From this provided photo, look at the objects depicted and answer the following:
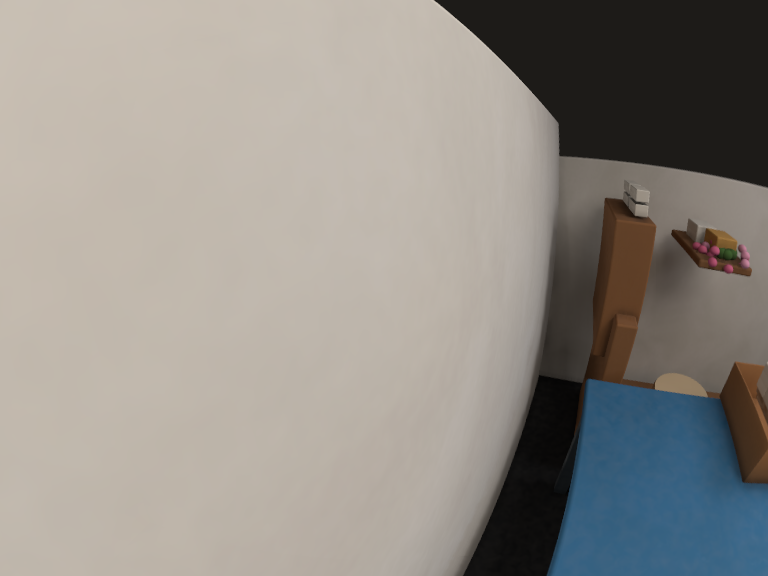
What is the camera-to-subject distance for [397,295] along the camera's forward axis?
0.666ft

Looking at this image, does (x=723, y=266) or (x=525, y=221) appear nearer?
(x=525, y=221)

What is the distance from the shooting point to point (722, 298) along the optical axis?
142.9 centimetres

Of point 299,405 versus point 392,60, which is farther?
point 392,60

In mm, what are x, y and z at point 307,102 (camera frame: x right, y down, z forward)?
(-29, -71, 118)

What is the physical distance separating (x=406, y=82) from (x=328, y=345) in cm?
15.3

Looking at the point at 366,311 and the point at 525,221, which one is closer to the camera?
the point at 366,311

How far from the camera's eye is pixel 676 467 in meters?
0.734

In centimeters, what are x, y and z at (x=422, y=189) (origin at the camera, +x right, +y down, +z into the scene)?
(2.4, -6.3, 21.3)

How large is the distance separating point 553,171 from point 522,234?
0.906 meters

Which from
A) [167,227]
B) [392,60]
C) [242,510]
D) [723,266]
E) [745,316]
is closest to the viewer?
[167,227]

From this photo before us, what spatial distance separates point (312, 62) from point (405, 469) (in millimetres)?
283

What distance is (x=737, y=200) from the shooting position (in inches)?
47.27

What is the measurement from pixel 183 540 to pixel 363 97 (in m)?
0.202

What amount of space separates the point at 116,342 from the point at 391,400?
0.173 m

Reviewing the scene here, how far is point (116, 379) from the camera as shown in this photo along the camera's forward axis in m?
0.071

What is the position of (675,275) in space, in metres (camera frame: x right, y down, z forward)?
(1.772, -0.076, 1.585)

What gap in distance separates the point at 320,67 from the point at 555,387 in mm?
2558

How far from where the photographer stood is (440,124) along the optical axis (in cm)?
22.6

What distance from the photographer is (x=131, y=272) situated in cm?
7.4

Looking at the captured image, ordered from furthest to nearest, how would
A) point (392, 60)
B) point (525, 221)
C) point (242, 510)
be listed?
1. point (525, 221)
2. point (392, 60)
3. point (242, 510)

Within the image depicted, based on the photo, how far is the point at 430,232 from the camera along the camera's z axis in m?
0.232

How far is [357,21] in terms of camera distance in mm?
132
